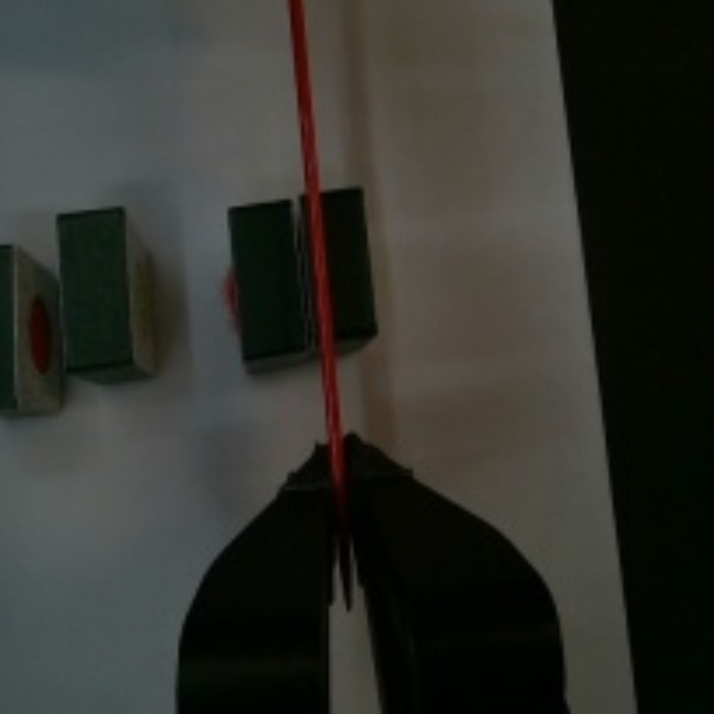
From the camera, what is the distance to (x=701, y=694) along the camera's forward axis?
0.615 feet

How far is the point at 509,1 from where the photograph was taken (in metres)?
0.192

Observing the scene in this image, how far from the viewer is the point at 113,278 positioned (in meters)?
0.135

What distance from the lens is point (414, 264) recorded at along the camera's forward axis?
0.182 metres

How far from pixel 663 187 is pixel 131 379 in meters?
0.187

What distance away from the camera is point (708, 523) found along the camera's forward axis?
7.56 inches

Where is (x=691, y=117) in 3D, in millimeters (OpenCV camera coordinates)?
(119, -64, 200)

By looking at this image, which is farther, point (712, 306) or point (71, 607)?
point (712, 306)

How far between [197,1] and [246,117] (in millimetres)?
33

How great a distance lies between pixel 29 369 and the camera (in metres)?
0.136

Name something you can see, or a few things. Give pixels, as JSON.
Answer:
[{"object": "knife", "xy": [323, 288]}]

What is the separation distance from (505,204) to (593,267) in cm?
3.5

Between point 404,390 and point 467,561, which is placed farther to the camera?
point 404,390

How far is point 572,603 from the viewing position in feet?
0.599

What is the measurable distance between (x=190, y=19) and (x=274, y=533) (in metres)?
0.141

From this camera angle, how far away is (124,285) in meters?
0.135

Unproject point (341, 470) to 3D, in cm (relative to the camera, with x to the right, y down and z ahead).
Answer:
(-0.4, 1.9, 11.7)
